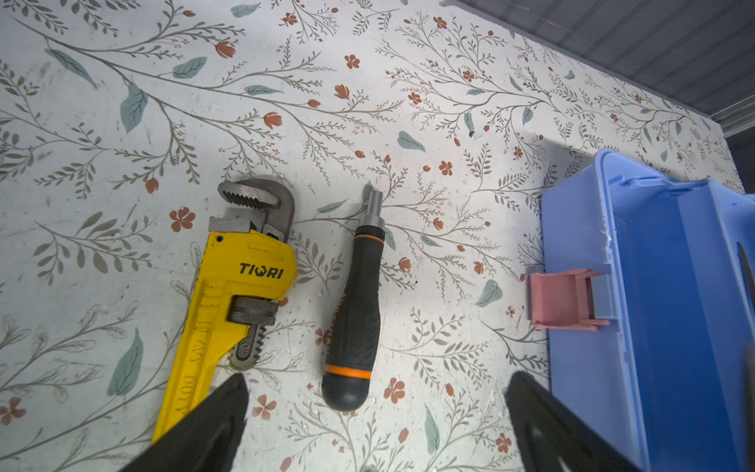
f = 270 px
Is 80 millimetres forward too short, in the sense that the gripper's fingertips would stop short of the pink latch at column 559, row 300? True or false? True.
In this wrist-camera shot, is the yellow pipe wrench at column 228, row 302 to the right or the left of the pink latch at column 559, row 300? Left.
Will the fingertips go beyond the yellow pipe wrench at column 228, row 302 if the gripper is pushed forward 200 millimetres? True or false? True.
